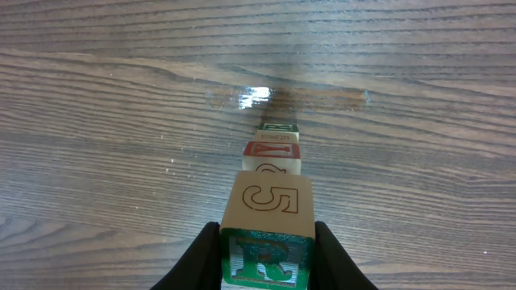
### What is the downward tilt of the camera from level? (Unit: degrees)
74°

